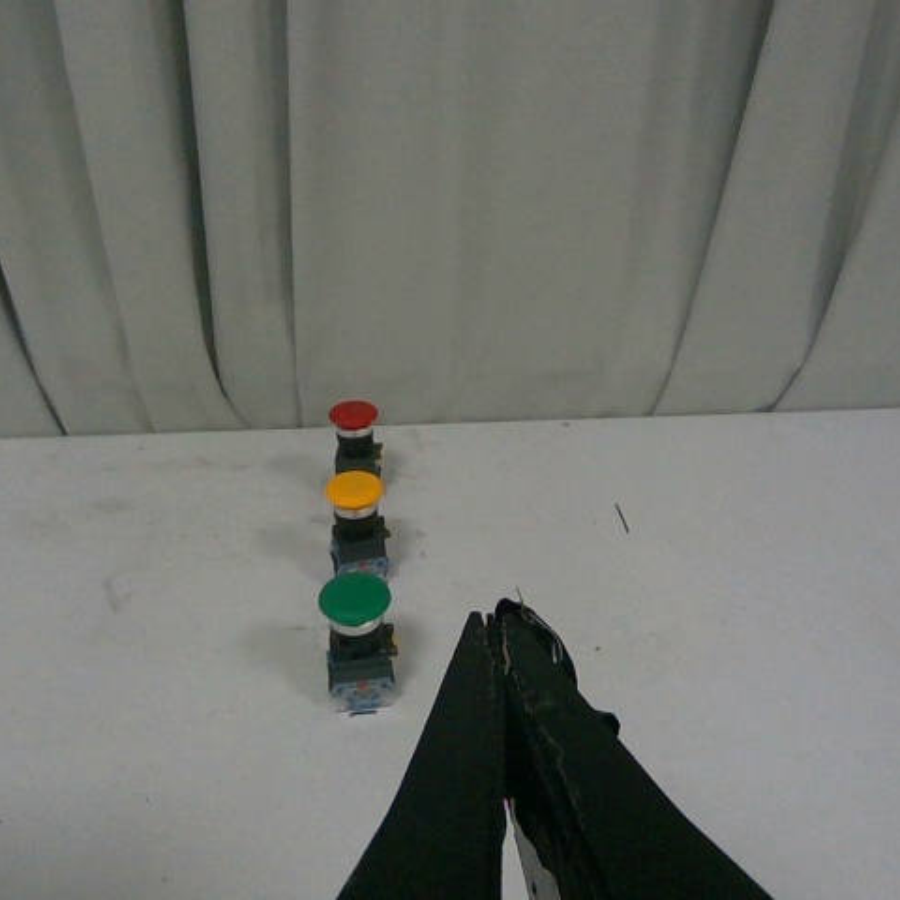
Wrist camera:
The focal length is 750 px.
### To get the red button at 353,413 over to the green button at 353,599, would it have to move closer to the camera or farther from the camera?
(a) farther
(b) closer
(b) closer

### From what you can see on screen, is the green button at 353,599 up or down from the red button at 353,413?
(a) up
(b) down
(b) down

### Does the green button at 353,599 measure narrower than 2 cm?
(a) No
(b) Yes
(a) No

